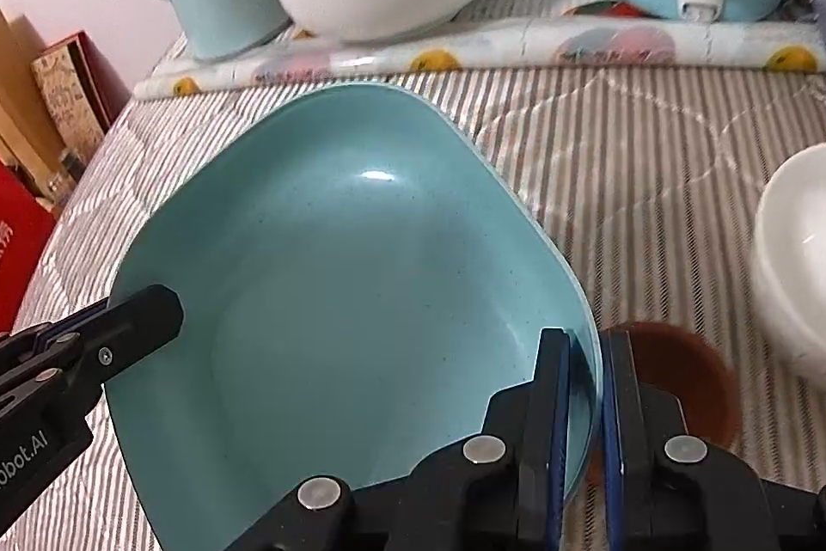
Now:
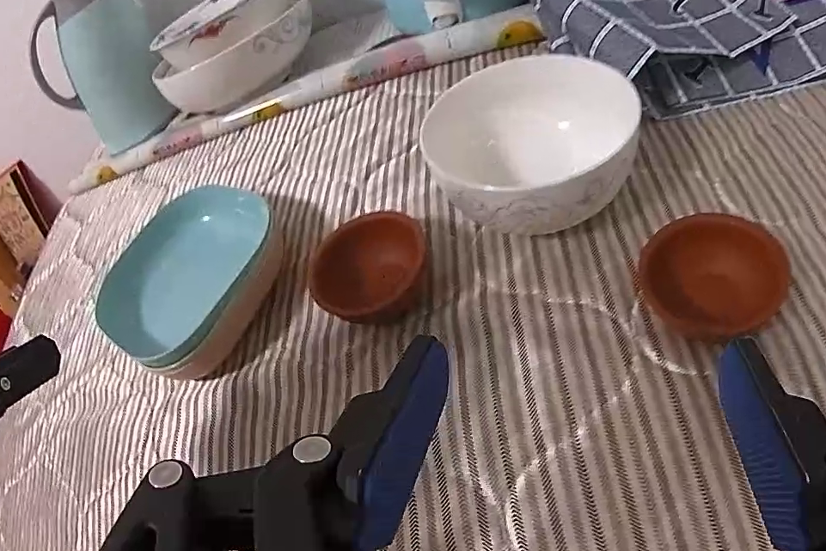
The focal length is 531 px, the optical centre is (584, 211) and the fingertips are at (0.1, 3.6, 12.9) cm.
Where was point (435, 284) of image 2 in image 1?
[712, 429]
